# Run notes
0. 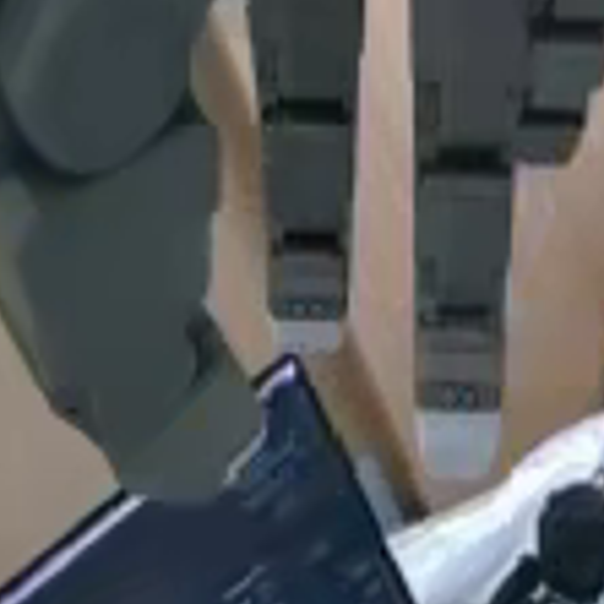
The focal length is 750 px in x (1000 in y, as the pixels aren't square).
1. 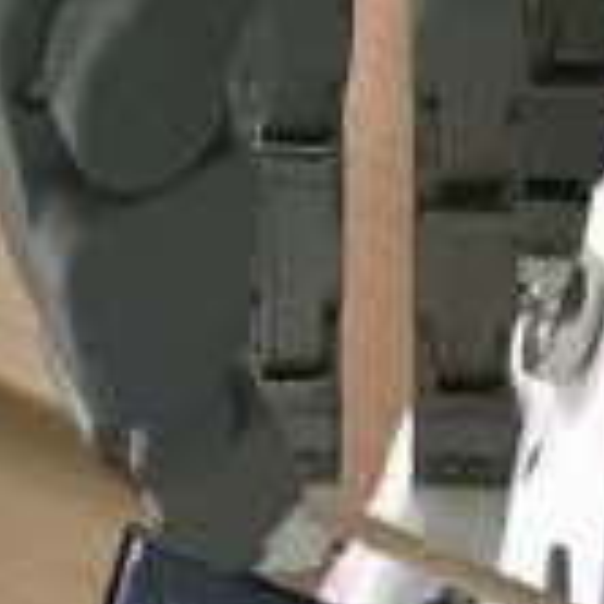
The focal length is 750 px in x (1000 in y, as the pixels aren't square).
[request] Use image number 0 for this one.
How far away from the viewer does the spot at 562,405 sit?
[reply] 2.57 meters
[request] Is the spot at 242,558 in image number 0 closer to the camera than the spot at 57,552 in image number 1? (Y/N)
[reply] Y
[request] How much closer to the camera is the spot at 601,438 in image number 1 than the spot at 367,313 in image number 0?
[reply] 2.01 meters
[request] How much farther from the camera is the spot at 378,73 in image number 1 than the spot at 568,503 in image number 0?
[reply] 2.11 meters
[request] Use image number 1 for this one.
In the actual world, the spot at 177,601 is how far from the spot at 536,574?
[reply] 0.41 meters
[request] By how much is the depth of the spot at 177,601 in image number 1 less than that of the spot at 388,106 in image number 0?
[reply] 1.86 meters
